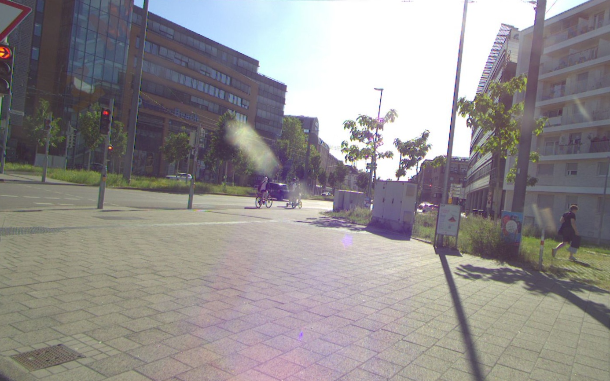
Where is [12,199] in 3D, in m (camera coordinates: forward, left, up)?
(15.03, 9.36, -0.30)

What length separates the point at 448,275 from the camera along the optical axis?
25.9 feet

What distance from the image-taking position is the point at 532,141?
37.5ft

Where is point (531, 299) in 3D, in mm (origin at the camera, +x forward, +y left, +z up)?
(6451, -3554, -1639)

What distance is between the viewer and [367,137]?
22498 mm

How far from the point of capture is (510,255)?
1103cm

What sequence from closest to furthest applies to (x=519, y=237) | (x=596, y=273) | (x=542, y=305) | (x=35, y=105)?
1. (x=542, y=305)
2. (x=596, y=273)
3. (x=519, y=237)
4. (x=35, y=105)

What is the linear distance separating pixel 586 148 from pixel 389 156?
25586 mm

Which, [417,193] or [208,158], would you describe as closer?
[417,193]

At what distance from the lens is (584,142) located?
3771 cm

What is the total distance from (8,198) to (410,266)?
13.7 m

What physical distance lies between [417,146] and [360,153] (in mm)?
9173

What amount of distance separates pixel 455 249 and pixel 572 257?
4519mm

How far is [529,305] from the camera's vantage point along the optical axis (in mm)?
6055

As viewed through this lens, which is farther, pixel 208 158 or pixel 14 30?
pixel 208 158

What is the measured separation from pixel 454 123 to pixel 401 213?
181 inches

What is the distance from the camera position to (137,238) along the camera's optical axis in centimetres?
926

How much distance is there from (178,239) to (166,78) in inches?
2965

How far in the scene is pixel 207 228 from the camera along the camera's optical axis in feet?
39.4

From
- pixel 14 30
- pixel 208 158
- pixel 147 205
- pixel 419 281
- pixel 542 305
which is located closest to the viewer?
pixel 542 305

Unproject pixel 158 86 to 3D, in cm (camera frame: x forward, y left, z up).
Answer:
(7787, 2474, 1705)

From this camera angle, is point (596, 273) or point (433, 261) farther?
point (596, 273)

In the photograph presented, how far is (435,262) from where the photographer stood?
30.9 feet
